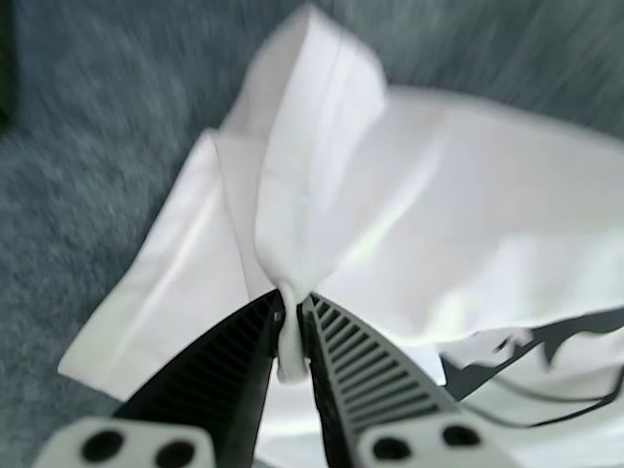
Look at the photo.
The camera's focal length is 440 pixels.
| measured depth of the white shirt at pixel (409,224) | 18 centimeters |
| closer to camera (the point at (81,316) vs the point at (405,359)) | The point at (405,359) |
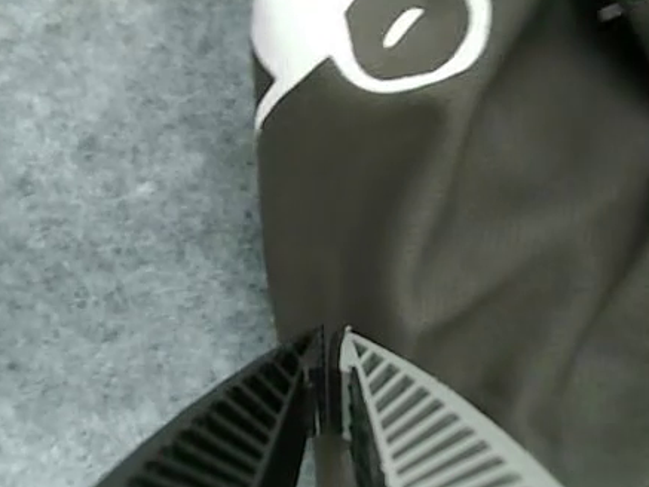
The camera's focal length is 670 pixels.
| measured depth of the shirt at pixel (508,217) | 14 centimeters |
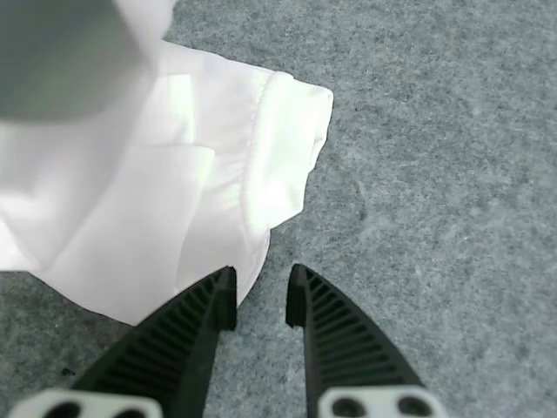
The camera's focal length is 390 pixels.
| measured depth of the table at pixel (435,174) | 18 centimeters |
